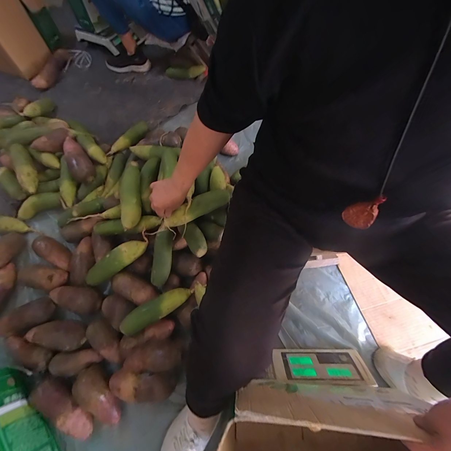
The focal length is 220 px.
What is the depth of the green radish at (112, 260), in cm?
63.0
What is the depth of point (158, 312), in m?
0.555
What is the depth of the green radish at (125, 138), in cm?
91.2
